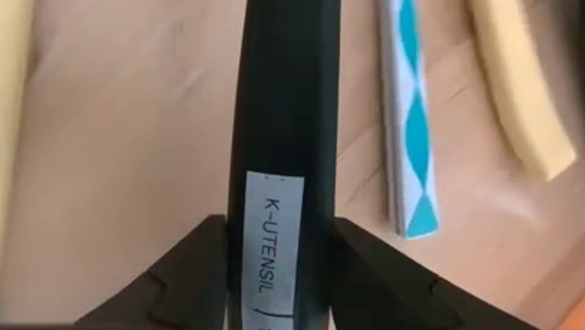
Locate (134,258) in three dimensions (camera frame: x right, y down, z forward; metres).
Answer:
(-0.046, 0.027, 0.132)

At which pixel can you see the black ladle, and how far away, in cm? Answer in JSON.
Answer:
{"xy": [288, 111], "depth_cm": 9.3}

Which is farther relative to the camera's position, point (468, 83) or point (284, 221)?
point (468, 83)

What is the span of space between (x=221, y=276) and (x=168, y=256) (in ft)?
0.04

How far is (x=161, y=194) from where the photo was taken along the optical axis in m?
0.13

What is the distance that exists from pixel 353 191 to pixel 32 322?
107mm

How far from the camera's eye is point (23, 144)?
114mm

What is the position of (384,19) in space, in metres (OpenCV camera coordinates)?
(0.029, -0.047, 0.153)

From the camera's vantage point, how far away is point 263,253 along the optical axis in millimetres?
96

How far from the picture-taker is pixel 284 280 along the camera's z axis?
97 millimetres

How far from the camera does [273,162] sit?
0.09m

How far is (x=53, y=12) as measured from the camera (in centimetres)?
11.2

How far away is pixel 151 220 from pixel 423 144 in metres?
0.09

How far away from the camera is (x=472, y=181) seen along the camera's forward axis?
187mm

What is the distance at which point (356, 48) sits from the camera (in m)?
0.15

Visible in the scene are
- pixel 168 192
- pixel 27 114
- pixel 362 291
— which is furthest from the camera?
pixel 168 192

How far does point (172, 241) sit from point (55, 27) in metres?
0.07

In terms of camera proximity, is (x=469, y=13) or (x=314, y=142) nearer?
(x=314, y=142)
